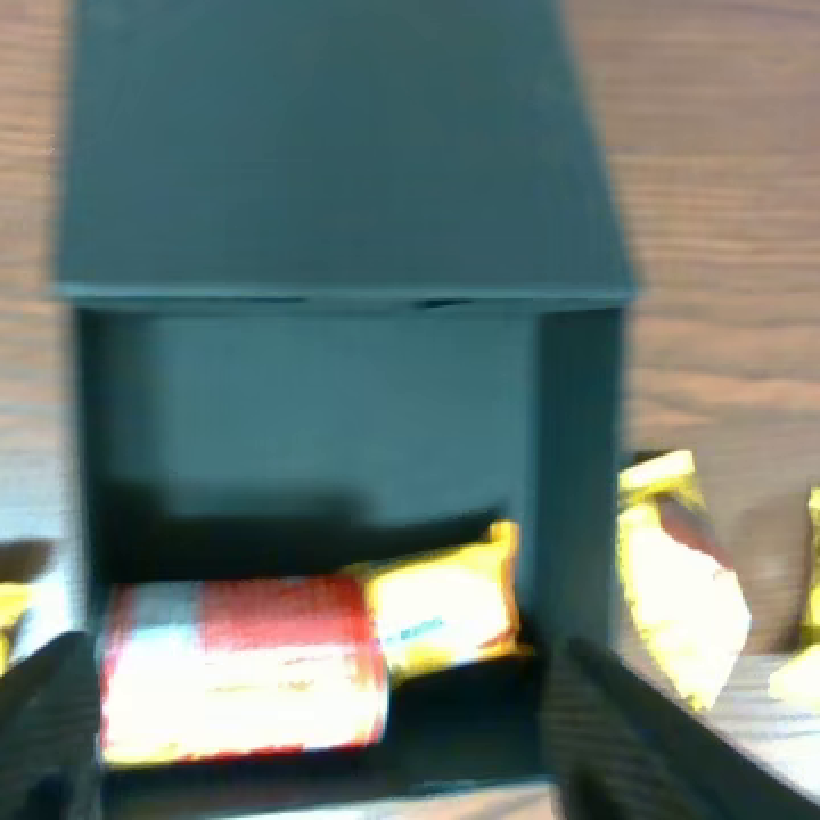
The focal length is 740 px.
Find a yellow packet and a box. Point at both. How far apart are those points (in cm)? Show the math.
Yellow packet: pixel (438, 593), depth ≈ 31.2 cm
Box: pixel (347, 281), depth ≈ 24.2 cm
Difference across the image ≈ 12.6 cm
Depth difference = 31.2 - 24.2 = 7.0 cm
Distance = sqrt(difference across the image^2 + depth difference^2) = sqrt(12.6^2 + 7.0^2) = 14.4 cm
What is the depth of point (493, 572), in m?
0.32
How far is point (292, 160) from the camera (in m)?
0.26
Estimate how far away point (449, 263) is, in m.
0.25
